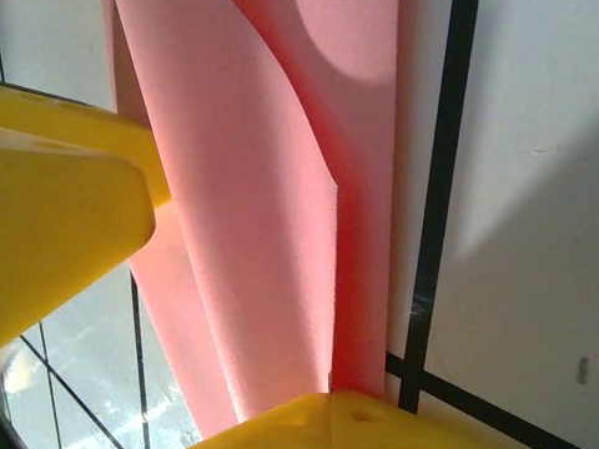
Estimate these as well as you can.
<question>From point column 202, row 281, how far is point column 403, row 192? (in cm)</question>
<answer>5.4 centimeters</answer>
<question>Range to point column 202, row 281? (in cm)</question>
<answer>11.2 centimeters</answer>
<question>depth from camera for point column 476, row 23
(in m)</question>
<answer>0.065 meters</answer>
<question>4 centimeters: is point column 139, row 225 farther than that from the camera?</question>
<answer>yep</answer>
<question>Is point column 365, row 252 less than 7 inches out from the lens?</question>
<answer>yep</answer>
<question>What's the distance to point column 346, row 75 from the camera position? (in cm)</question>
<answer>8.0 centimeters</answer>
